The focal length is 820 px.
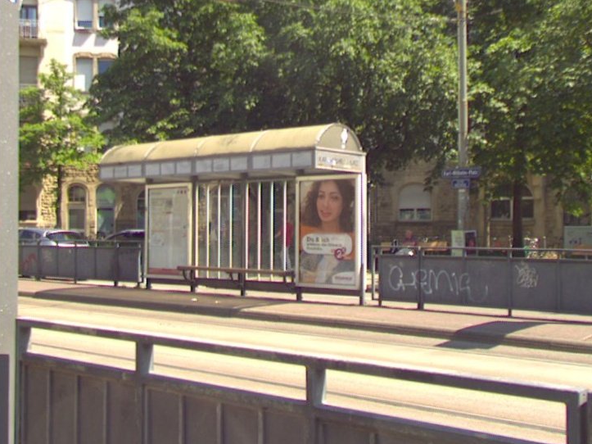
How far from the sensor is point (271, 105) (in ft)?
94.7

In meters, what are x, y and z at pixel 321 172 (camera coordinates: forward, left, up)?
(14.10, -0.42, 0.83)

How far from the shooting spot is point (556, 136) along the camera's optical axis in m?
24.4

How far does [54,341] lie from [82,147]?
3056 centimetres

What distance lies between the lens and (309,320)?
38.8 ft

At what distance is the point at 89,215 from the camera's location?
4474 cm

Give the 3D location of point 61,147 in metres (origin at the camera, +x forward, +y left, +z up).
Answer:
(40.13, 11.81, 3.62)

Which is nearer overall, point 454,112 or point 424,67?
point 424,67

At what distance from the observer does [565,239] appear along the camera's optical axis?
120ft

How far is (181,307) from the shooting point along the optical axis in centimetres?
1347

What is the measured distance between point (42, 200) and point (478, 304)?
118 feet

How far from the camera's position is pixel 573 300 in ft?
38.0

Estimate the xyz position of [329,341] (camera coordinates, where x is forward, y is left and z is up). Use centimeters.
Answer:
(1068, -41, -150)

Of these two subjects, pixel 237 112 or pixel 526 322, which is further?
pixel 237 112

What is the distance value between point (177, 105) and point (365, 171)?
16.2 metres

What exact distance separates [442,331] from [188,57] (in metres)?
22.4

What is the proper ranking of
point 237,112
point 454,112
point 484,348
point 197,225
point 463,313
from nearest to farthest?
1. point 484,348
2. point 463,313
3. point 197,225
4. point 454,112
5. point 237,112

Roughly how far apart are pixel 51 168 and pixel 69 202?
379cm

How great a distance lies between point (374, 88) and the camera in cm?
2385

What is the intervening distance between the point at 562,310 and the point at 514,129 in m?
13.8

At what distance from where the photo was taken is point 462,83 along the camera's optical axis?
21.8 metres

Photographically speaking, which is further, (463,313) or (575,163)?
(575,163)

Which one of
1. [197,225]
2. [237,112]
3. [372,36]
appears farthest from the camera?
[237,112]
